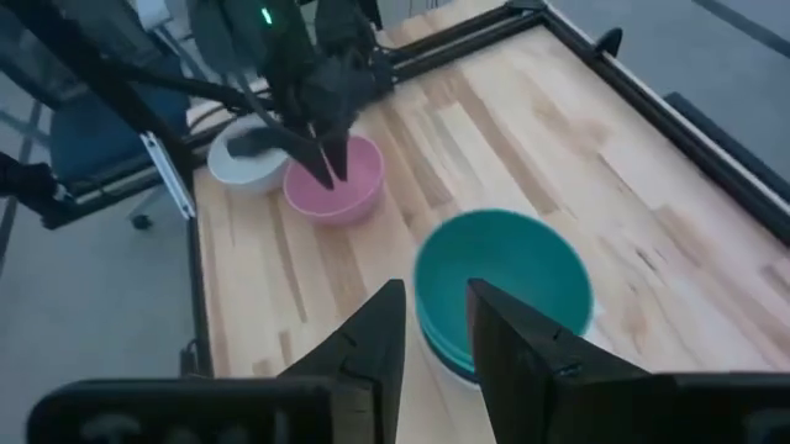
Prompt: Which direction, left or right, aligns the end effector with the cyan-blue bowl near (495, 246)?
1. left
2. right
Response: 2

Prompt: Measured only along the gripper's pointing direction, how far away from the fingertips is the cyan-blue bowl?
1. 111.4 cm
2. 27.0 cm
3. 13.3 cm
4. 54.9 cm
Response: 2

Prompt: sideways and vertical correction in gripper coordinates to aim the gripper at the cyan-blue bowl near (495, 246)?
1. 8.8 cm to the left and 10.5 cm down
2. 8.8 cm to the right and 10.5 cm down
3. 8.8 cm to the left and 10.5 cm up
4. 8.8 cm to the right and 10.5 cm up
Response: 2

